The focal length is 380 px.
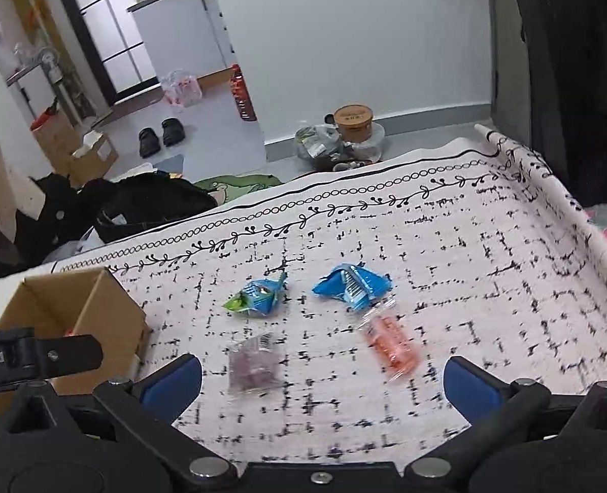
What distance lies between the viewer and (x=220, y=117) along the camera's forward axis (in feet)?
6.334

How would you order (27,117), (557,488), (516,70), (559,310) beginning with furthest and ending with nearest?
(27,117)
(516,70)
(559,310)
(557,488)

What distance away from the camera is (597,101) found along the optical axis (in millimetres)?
253

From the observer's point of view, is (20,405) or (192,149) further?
(192,149)

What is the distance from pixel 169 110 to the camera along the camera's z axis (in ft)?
7.576

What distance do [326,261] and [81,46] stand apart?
3279 mm

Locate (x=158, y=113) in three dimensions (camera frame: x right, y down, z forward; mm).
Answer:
(-986, -902, 2326)

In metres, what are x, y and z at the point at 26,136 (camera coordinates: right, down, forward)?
(-1.369, -0.557, 1.441)

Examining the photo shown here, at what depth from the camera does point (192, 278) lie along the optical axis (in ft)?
1.397

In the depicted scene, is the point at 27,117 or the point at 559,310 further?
the point at 27,117

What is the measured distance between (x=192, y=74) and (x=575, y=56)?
2516 mm

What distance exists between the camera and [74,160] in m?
1.712

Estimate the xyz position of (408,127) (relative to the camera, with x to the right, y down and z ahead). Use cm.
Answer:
(40.3, -47.0, 138.9)

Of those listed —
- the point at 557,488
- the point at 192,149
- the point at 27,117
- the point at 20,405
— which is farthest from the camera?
the point at 27,117

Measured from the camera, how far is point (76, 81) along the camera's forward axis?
8.363 ft

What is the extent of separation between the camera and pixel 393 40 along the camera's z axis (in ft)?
3.873

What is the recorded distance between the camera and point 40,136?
1544mm

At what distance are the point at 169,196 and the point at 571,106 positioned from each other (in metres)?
1.138

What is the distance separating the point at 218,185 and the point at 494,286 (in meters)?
1.263

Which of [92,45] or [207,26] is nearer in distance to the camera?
[207,26]

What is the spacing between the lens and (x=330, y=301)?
348mm

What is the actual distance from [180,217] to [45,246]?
0.691 meters

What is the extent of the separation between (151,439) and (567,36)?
403 millimetres
